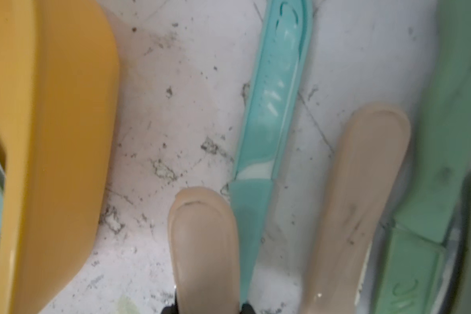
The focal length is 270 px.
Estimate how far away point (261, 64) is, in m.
0.109
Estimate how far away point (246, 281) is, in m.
0.120
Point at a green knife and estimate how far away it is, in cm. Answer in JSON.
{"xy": [453, 121], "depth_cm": 9.5}
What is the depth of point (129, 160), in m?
0.130
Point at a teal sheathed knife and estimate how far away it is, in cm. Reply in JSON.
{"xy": [276, 79], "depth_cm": 10.8}
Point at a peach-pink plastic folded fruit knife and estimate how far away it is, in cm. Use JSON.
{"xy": [203, 244], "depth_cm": 8.7}
